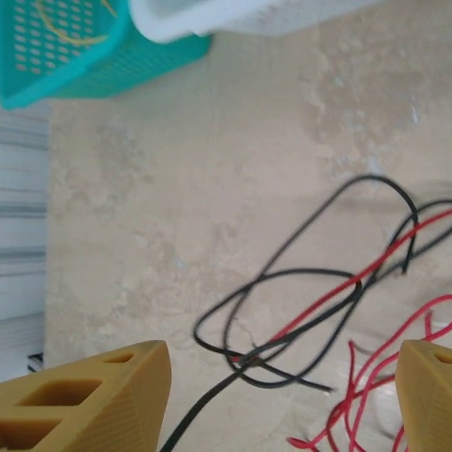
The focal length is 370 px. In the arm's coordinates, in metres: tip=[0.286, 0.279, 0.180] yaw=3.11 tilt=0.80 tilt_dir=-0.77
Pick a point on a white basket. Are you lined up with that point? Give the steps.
White basket: at (163, 21)
Going straight down, the gripper lands at: (449, 289)
Gap right in the picture ≈ -0.130 m
Gap up in the picture ≈ 0.160 m
Picture right, in the arm's axes = (cos(yaw), sin(yaw)) = (cos(3.11), sin(3.11)) = (-1.000, 0.032)
Picture up, in the arm's axes = (-sin(yaw), cos(yaw)) = (-0.032, -1.000)
Move = gap right × picture right + gap up × picture up = -0.130 × (-1.000, 0.032) + 0.160 × (-0.032, -1.000) = (0.125, -0.164) m
Target = tip + move = (0.286, 0.279) + (0.125, -0.164) = (0.411, 0.115) m
Distance to move = √(0.125² + (-0.164)²) = 0.206 m
Lined up (within 0.02 m)? 0.206 ≥ 0.02, so no
